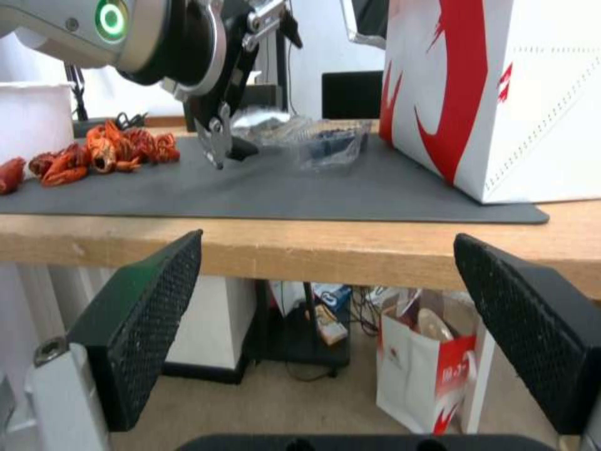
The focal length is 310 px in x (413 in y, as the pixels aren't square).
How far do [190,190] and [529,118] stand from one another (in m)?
0.332

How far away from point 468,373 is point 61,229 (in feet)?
3.428

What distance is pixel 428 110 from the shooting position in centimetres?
34.0

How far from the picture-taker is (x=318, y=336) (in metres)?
1.247

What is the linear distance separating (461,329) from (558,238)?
874 mm

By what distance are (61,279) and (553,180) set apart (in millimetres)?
1382

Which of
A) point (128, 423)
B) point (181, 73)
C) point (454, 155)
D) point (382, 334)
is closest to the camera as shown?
point (128, 423)

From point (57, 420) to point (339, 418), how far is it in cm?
111.9

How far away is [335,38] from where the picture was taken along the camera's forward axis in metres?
2.842

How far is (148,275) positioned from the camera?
0.087m

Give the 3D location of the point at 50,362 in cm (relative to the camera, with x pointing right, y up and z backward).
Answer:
(-5.2, -2.1, -6.2)

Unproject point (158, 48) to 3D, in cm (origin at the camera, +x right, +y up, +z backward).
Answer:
(-10.5, 9.7, -21.9)

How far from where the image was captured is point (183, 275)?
0.102 m

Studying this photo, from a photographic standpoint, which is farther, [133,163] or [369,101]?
[369,101]

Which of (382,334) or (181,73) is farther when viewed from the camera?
(382,334)

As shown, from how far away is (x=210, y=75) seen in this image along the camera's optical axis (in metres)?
0.265

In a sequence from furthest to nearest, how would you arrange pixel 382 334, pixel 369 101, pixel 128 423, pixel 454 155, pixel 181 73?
1. pixel 369 101
2. pixel 382 334
3. pixel 454 155
4. pixel 181 73
5. pixel 128 423

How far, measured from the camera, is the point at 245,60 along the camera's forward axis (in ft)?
1.023

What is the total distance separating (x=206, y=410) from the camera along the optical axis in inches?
43.15

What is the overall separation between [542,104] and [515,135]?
0.027 meters

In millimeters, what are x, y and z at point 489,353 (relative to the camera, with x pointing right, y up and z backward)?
(550, -281, -883)

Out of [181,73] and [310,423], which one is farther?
[310,423]

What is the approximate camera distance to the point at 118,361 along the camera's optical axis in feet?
0.223
